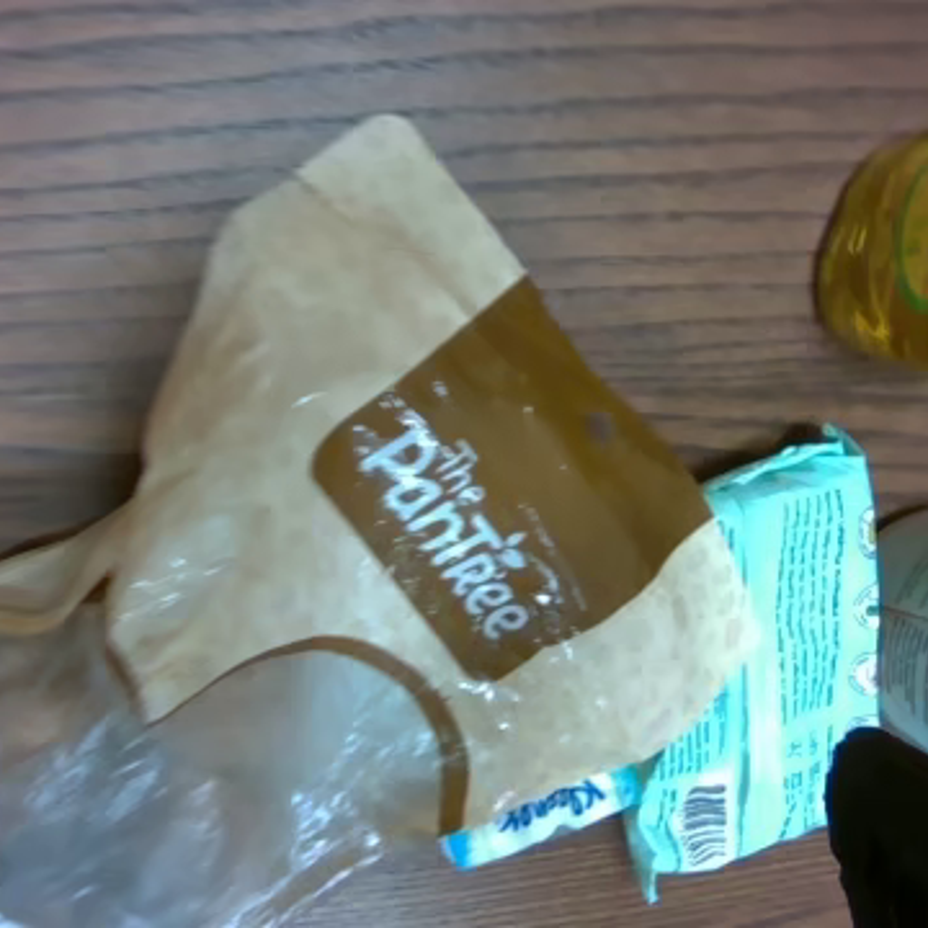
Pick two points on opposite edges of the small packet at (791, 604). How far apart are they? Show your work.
Real size ≈ 11.9 cm
Edges: (729, 861), (835, 428)
Size in pixels = sqrt((835 - 729)^2 + (861 - 428)^2) = 446 px
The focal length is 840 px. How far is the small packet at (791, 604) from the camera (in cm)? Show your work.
Depth = focal length * real size / size in pixels = 840 * 11.9 / 446 = 22.4 cm
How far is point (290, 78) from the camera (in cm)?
18.7
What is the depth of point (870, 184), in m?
0.208
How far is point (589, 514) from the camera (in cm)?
17.1
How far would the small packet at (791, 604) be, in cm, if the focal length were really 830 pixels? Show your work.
Depth = focal length * real size / size in pixels = 830 * 11.9 / 446 = 22.1 cm
